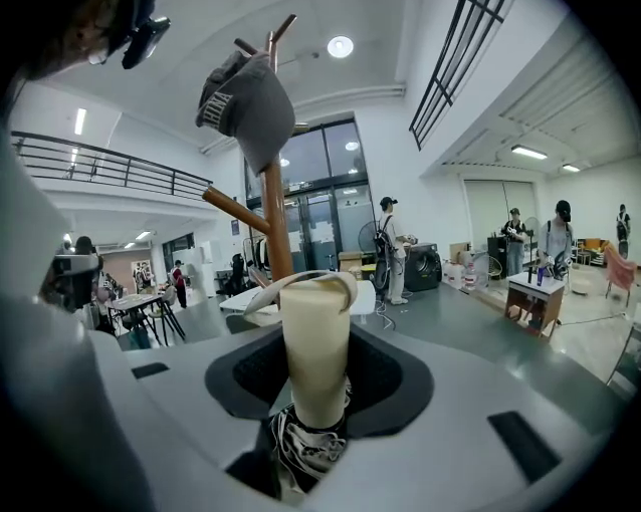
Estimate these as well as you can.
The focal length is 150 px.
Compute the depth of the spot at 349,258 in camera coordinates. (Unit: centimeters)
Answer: around 324.4 cm
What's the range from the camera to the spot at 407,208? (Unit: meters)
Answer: around 2.909 m
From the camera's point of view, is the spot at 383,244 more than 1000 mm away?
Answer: yes
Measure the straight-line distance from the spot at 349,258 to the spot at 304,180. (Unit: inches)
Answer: around 89.5 in
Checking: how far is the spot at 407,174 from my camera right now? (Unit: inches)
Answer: around 110.2 in
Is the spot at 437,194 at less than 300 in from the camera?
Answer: yes
